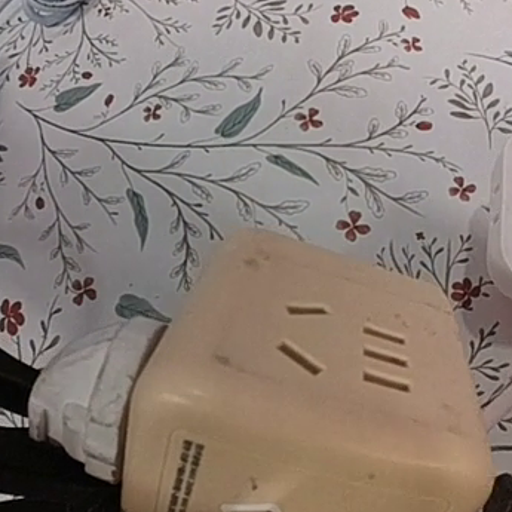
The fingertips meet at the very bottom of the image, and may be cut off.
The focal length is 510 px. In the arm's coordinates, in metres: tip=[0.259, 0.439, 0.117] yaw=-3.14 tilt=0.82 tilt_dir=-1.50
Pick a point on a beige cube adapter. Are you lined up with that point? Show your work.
Beige cube adapter: pixel (304, 401)
Going straight down, the gripper lands at: (304, 510)
Offset right in the picture: about 0.003 m
Offset up in the picture: about 0.019 m
Picture right, in the arm's axes = (cos(yaw), sin(yaw)) = (cos(-3.14), sin(-3.14)) = (-1.000, -0.002)
Picture up, in the arm's axes = (-sin(yaw), cos(yaw)) = (0.002, -1.000)
Move = offset right * picture right + offset up * picture up = 0.003 * (-1.000, -0.002) + 0.019 * (0.002, -1.000) = (-0.003, -0.019) m
New position = tip + move = (0.259, 0.439) + (-0.003, -0.019) = (0.256, 0.420) m
Length of the move = sqrt((-0.003)^2 + (-0.019)^2) = 0.019 m
Lined up (within 0.02 m)? 0.019 < 0.02, so yes
